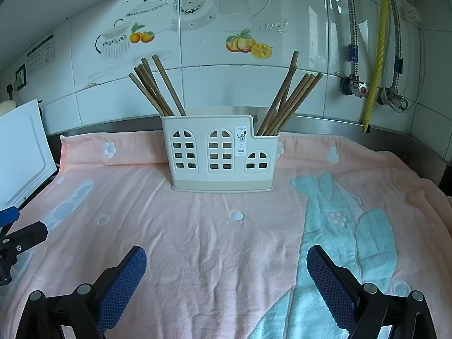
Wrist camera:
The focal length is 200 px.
Q: Please work out how wide the white utensil holder @ (210, 157) is. Use inches.
A: roughly 7.4 inches
Q: Camera distance of the white utensil holder @ (210, 157)? Use inches.
A: roughly 12.9 inches
